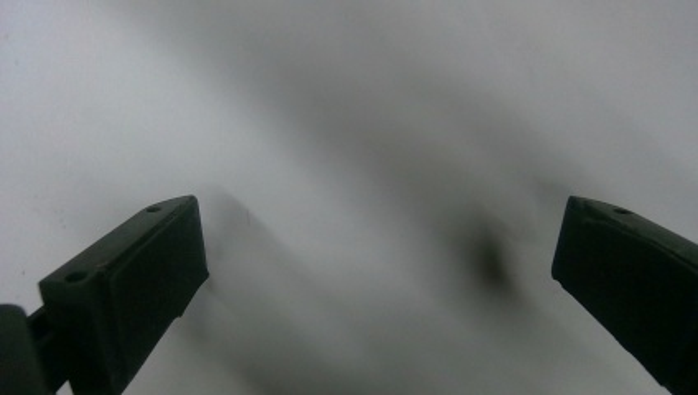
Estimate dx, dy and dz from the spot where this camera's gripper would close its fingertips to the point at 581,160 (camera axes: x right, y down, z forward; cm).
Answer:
(6.5, -1.8, 0.0)

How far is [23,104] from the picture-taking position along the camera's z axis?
0.321 feet

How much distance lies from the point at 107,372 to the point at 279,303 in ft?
0.165

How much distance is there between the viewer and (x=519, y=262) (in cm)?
11.0

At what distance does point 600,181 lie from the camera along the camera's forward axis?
0.113m

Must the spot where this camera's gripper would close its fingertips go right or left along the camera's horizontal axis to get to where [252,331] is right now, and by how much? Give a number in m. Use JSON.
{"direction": "left", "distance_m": 0.036}

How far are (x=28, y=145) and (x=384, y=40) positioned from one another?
105mm

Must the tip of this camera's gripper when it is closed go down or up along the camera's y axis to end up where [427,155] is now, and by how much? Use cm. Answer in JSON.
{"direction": "up", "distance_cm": 1.9}

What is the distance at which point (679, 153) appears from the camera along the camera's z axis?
115 mm

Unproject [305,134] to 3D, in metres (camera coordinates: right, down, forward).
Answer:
(-0.013, -0.019, 0.105)

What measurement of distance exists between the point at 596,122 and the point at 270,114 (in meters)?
0.102

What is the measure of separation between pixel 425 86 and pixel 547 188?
0.050 m

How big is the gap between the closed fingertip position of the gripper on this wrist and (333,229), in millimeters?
15

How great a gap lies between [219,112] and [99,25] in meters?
0.041

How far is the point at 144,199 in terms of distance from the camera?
0.329 ft

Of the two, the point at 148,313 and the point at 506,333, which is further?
the point at 506,333

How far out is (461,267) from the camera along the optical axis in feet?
0.356

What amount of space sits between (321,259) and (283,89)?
0.051m

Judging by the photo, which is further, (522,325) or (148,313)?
(522,325)

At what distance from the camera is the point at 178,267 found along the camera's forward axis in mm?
75

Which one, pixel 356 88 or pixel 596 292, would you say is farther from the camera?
pixel 356 88

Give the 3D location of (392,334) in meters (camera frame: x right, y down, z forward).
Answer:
(0.013, 0.041, 0.106)

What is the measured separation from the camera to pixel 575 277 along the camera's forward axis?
0.082 metres

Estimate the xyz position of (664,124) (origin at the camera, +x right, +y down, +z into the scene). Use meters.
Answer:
(0.103, -0.024, 0.115)

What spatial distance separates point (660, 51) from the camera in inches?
4.56
